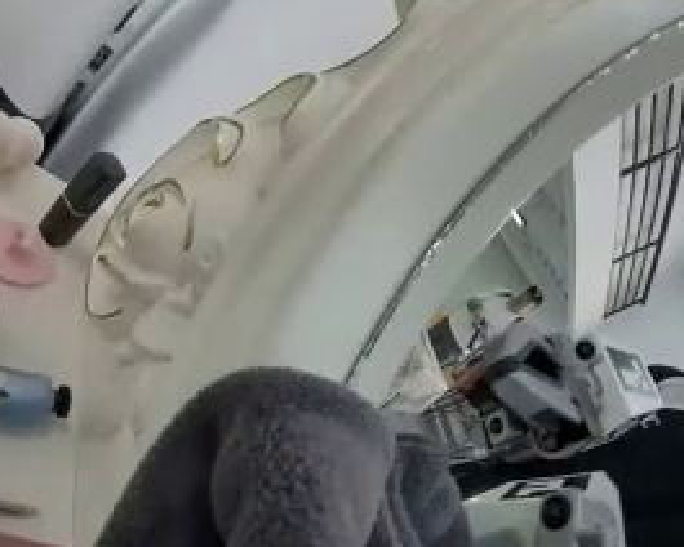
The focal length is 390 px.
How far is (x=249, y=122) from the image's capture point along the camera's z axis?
0.672 feet

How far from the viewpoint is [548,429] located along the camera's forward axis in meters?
0.293

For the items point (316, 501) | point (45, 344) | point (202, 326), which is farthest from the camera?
point (45, 344)

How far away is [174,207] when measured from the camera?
0.173 metres

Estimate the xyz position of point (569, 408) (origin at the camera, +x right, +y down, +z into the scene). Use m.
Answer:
(0.186, 0.099, 0.283)

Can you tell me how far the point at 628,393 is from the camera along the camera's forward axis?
28.7cm

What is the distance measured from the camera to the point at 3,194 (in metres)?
0.209

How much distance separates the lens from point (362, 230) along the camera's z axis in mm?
116

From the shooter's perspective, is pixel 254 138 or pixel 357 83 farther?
pixel 254 138

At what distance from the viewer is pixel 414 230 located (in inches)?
5.01

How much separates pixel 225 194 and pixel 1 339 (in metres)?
0.141

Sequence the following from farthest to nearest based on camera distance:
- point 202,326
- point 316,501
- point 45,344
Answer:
point 45,344, point 202,326, point 316,501

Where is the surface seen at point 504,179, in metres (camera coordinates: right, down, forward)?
(0.057, -0.035, 0.141)

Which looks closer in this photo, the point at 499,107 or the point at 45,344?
the point at 499,107

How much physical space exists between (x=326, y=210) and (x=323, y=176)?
0.015 m

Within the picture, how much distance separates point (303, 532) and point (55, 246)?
0.251 meters

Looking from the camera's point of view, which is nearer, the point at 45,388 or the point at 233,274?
the point at 233,274

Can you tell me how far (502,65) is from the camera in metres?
0.121

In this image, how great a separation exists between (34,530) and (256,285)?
15.5 centimetres

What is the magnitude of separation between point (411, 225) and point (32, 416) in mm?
185

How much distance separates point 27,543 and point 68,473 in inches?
1.60

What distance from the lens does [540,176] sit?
15.4cm

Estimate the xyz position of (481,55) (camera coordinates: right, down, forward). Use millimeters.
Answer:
(44, -70, 122)
